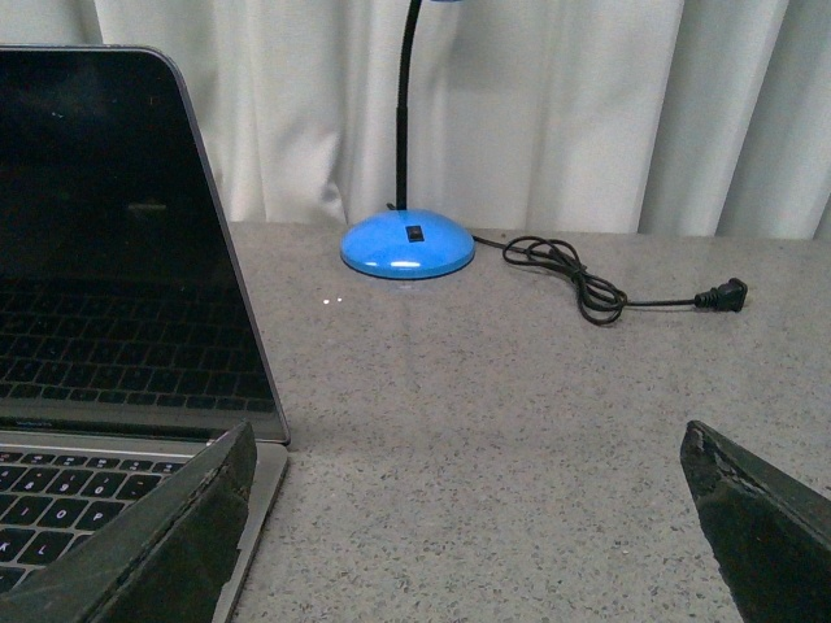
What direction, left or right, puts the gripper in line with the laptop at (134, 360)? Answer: left
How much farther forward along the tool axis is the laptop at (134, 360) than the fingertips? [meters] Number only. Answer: 0.146
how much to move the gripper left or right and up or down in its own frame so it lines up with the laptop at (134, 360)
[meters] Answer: left 0.156; down 0.085
